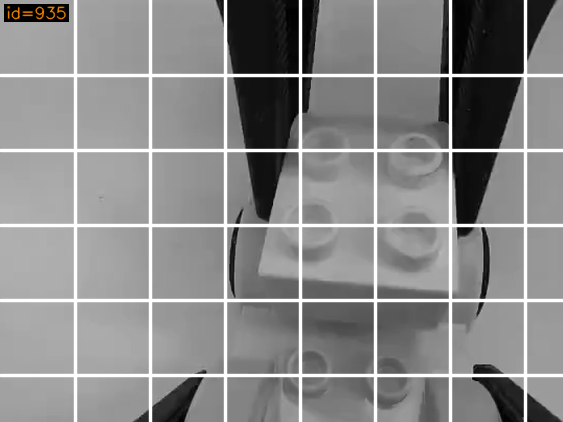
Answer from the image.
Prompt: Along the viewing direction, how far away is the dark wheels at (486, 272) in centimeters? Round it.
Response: The camera is 10 cm from the dark wheels at (486, 272).

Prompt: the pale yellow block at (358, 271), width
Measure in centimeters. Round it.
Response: roughly 3 cm

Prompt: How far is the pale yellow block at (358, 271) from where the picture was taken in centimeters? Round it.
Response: I'd estimate 7 cm.

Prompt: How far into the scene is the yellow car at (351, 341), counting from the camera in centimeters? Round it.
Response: It's about 9 cm away.

